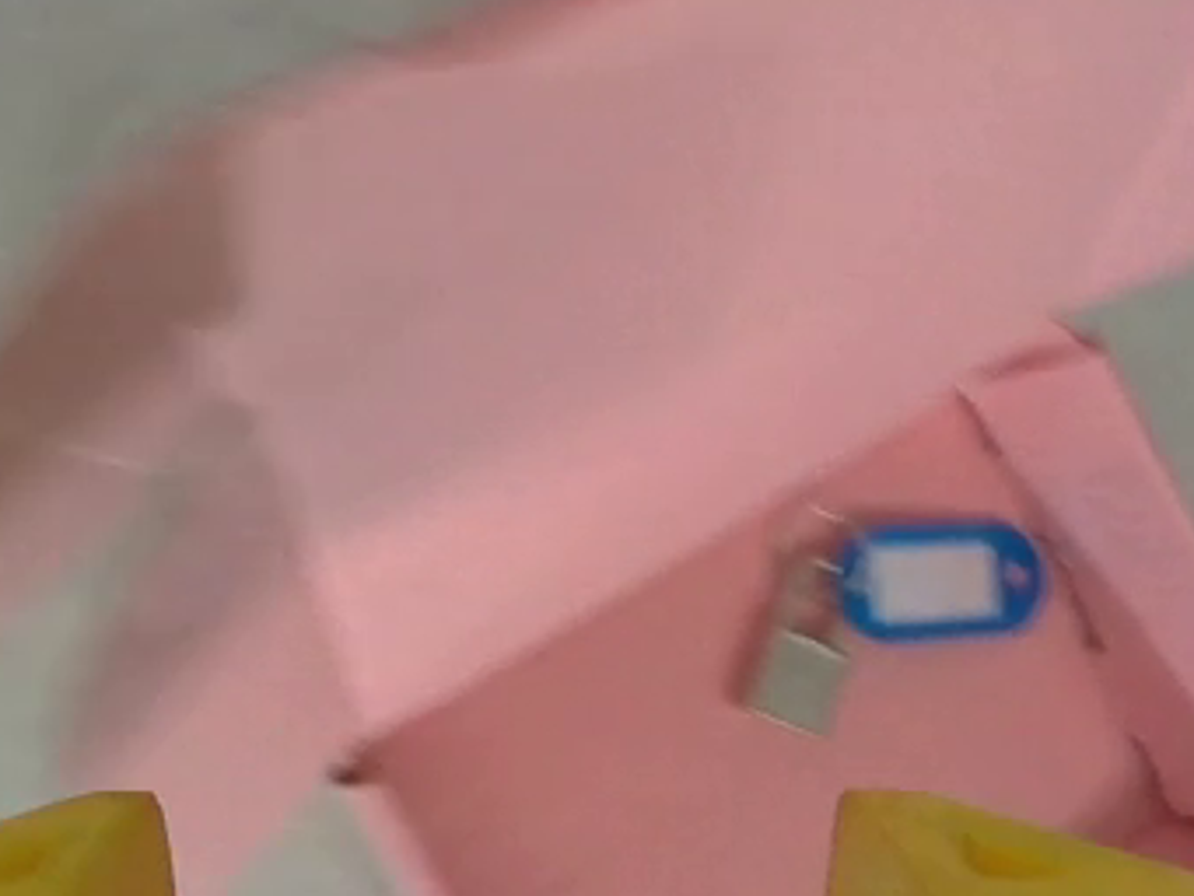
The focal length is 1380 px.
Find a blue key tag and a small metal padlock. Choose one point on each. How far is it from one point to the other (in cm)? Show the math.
Blue key tag: at (947, 579), depth ≈ 27.1 cm
Small metal padlock: at (800, 673), depth ≈ 26.5 cm
Gap in the image plane ≈ 3.5 cm
Depth gap = 27.1 - 26.5 = 0.6 cm
Total distance = sqrt(gap in the image plane^2 + depth gap^2) = sqrt(3.5^2 + 0.6^2) = 3.6 cm
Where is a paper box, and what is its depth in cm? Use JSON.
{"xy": [495, 334], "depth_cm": 13.9}
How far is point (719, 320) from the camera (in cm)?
16.7
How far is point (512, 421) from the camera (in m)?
0.157
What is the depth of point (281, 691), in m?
0.170
